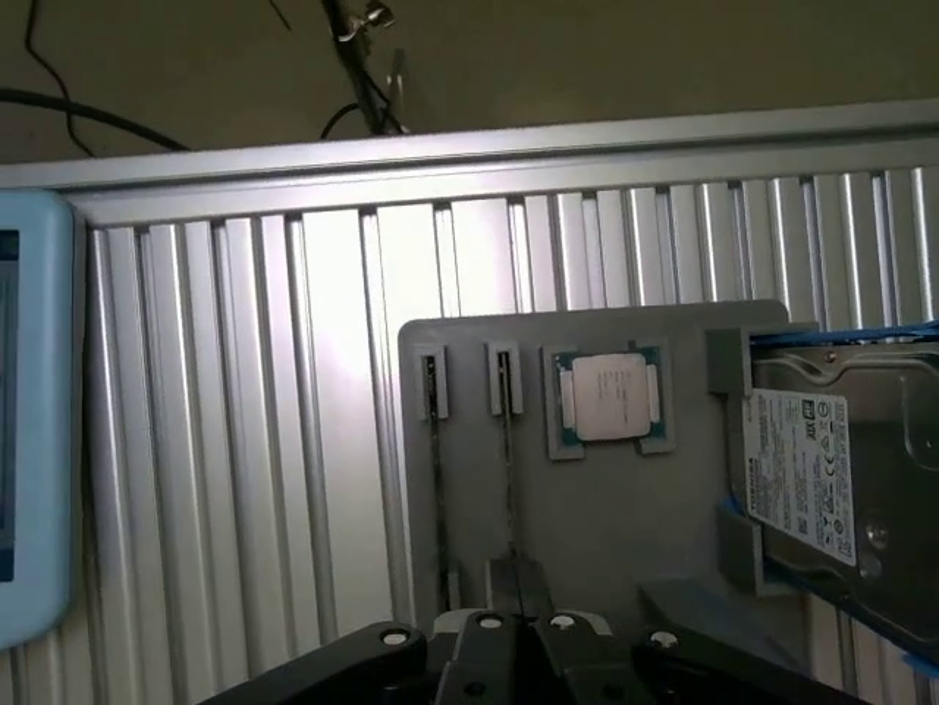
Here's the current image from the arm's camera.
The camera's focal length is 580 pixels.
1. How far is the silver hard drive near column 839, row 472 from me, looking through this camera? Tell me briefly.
Depth: 210 mm.
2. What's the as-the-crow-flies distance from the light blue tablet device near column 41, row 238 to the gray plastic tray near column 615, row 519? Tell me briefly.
Close to 313 mm.
